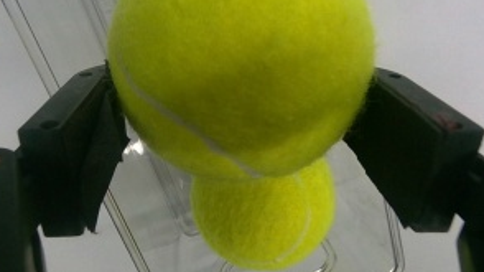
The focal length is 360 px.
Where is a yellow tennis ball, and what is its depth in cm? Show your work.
Pixel: (264, 218)
Edge pixels: (200, 229), (335, 208)
Apparent size = √((335 − 200)² + (229 − 208)²) = 137 px
True size ≈ 5.9 cm
Depth = focal length × true size ÷ apparent size = 360 × 5.9 ÷ 137 = 15.5 cm
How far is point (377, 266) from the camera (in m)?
0.243
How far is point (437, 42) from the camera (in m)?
0.197
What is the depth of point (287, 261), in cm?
15.0
